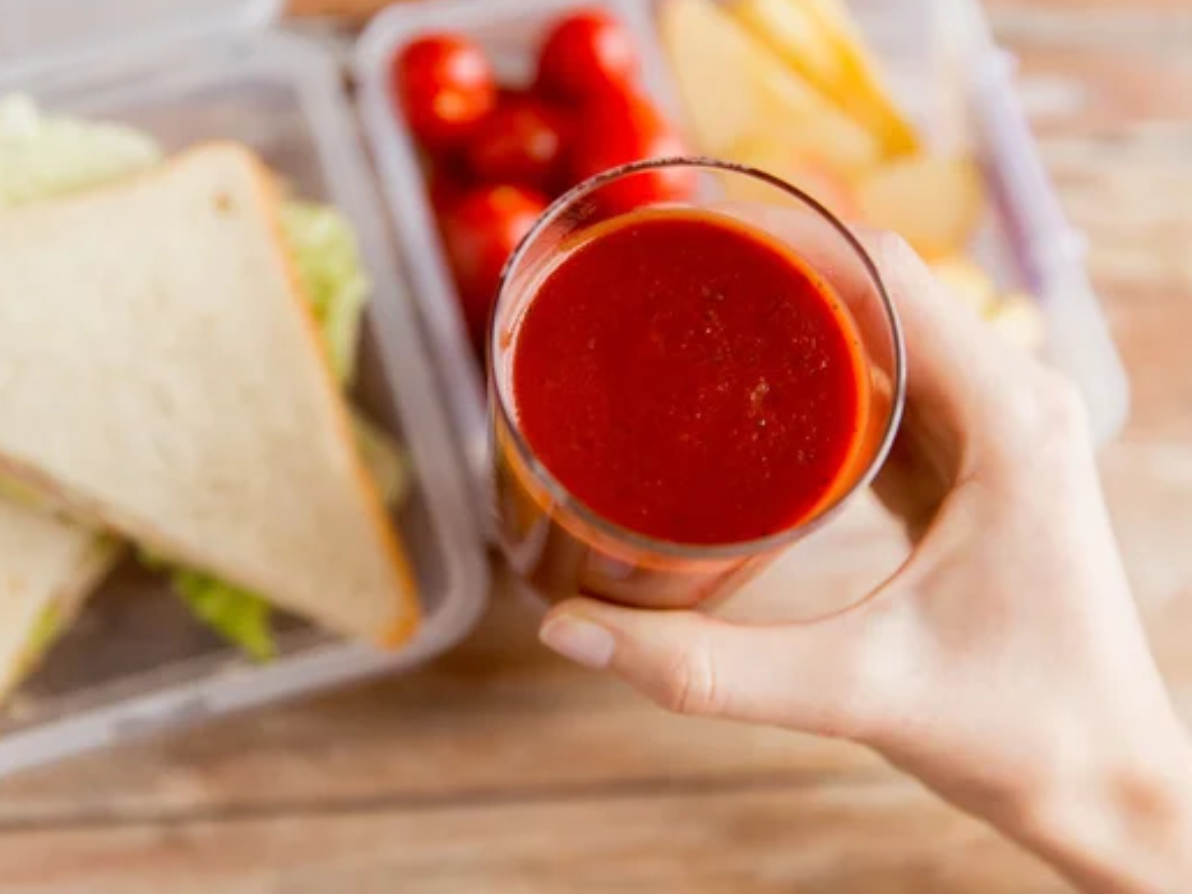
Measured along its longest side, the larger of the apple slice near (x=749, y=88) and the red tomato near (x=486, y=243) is the apple slice.
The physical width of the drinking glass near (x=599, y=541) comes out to 3 in.
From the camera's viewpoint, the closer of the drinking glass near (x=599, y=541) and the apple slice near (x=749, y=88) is the drinking glass.
